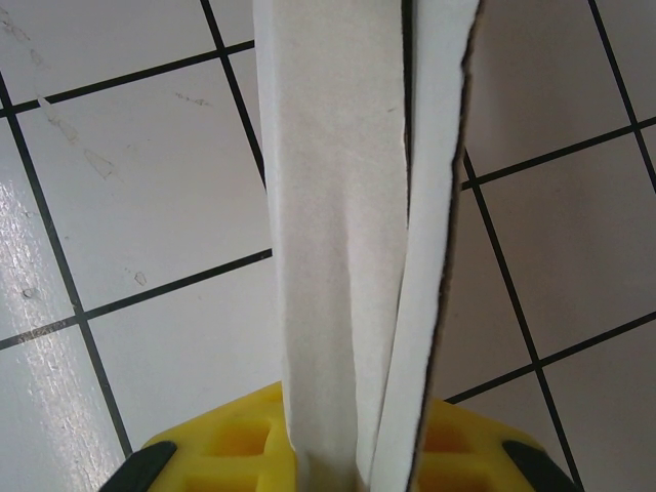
The surface at column 627, row 453: less than 0.1 m from camera?
Options: Yes | No
No
From the camera, how far is the surface at column 66, row 403?
Options: 0.181 m | 0.341 m
0.181 m
Let me know the depth of the surface at column 158, row 328.
Options: 0.035 m | 0.107 m | 0.062 m | 0.187 m
0.187 m
Camera-to-surface at column 39, row 129 range?
Options: 0.297 m | 0.480 m | 0.184 m
0.184 m
What is the distance between the camera and the surface at column 315, row 81?
Options: 0.120 m | 0.062 m | 0.017 m | 0.033 m
0.062 m
